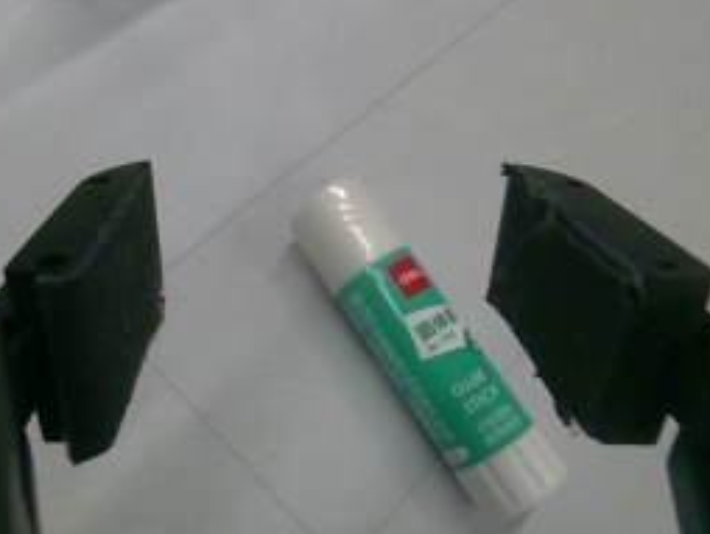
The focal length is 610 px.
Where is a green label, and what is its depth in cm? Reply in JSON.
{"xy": [462, 401], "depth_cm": 15.1}
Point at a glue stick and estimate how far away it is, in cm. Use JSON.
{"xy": [498, 454], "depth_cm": 14.9}
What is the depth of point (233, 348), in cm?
17.3
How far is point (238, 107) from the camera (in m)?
0.21
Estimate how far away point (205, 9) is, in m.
0.22
